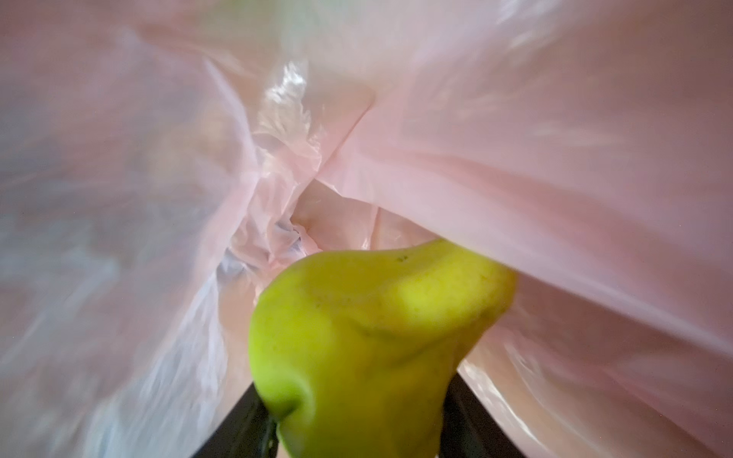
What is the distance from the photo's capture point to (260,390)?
2.72 inches

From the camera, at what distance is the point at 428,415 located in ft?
0.229

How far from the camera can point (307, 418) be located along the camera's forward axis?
6.3 cm

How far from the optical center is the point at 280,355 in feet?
0.217

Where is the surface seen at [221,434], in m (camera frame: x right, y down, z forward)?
(-0.033, 0.048, 0.061)

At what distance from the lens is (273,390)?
6.7 centimetres

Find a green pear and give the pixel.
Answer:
(368, 337)

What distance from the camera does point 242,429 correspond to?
0.062 metres

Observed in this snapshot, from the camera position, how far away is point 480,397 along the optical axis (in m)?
0.127

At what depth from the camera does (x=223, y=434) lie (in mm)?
61

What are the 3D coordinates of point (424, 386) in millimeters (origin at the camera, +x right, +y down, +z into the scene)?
(18, 41, 69)
